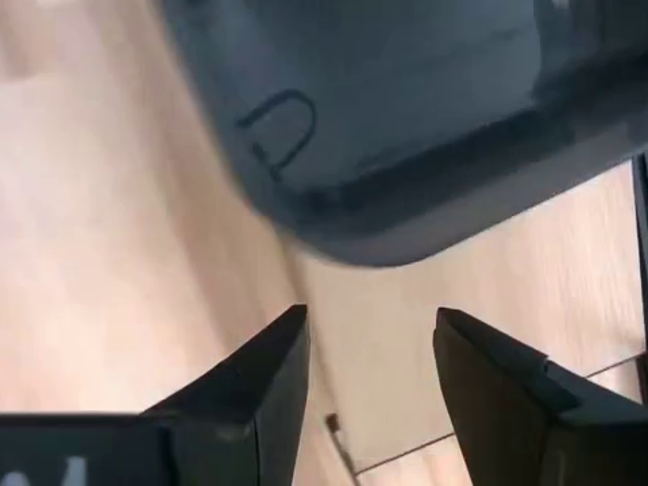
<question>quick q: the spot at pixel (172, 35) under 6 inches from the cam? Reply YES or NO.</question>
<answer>NO</answer>
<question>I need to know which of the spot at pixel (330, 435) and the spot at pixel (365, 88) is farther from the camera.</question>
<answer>The spot at pixel (330, 435)</answer>
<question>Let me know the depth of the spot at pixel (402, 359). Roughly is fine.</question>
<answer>About 9 inches</answer>
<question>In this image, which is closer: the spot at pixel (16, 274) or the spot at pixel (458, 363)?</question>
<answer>The spot at pixel (458, 363)</answer>
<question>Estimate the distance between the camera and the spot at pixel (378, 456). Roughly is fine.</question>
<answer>About 9 inches</answer>
